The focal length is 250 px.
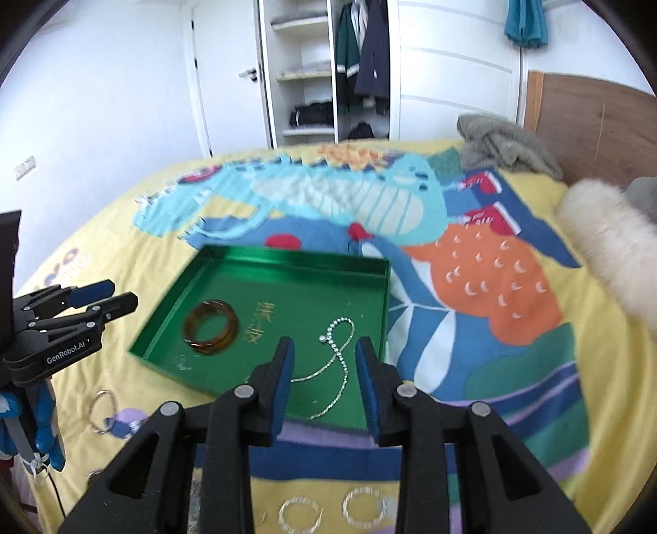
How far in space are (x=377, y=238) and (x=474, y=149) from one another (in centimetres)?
45.1

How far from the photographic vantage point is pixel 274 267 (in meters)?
0.376

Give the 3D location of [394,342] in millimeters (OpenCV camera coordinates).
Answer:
(77, 73, 265)

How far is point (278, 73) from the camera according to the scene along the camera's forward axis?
45.97 inches

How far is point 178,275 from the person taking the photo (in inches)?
13.15

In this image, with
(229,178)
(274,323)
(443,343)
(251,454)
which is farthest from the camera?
(229,178)

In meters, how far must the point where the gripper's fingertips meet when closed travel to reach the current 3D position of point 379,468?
0.145

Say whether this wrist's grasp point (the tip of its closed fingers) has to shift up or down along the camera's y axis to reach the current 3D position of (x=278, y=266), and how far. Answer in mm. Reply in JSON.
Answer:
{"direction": "up", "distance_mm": 52}

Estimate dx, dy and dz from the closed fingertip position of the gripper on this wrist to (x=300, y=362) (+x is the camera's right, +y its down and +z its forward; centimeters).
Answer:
(-2.8, 5.8, 13.4)

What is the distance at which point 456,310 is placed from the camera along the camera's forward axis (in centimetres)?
27.4

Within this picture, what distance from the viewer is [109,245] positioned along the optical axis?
1.625ft

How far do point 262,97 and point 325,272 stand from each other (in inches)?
72.15

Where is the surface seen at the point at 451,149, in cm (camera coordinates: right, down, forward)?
(45.5, -45.6, 74.2)

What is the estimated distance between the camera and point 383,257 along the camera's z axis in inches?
14.07

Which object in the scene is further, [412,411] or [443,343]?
[443,343]

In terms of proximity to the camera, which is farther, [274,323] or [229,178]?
[229,178]

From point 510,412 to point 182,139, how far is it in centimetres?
269.9

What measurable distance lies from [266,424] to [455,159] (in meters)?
0.835

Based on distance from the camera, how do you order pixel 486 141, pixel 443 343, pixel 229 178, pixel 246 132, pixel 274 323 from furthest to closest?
pixel 246 132, pixel 229 178, pixel 486 141, pixel 274 323, pixel 443 343

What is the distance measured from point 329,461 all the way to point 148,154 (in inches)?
92.88

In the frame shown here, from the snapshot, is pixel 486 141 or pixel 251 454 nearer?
pixel 251 454

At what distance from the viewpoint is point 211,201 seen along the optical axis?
0.596 metres

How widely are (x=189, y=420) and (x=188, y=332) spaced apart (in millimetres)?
263

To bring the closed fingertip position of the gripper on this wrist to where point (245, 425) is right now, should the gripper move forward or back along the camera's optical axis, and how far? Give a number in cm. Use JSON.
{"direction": "back", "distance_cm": 6.8}

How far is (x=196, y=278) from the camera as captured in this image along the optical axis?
36.7 centimetres

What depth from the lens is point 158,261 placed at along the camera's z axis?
0.417 meters

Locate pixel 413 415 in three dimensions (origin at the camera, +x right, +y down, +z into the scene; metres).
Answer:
(0.026, 0.041, 0.064)
